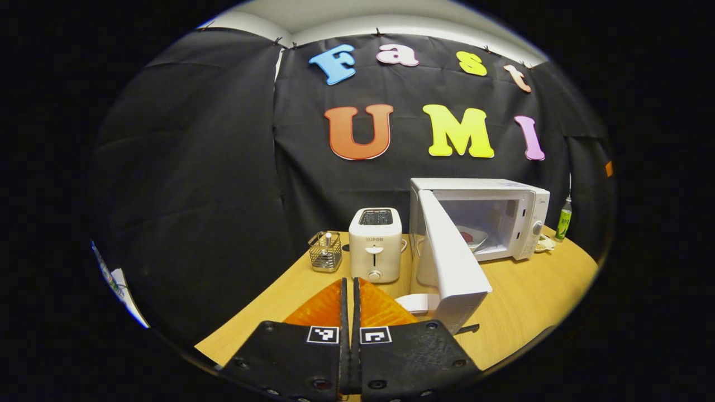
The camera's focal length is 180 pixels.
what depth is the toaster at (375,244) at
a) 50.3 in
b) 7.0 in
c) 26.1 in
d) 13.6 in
d

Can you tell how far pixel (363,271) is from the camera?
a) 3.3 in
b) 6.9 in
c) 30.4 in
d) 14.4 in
d

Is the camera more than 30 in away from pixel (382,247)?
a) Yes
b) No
b

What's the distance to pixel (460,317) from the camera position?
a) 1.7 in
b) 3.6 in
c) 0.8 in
b

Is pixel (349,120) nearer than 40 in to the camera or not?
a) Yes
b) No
a

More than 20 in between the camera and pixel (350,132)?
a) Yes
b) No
a

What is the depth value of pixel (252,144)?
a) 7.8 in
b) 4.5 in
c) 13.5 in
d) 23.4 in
d

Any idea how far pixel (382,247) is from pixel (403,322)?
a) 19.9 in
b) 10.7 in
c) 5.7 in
b

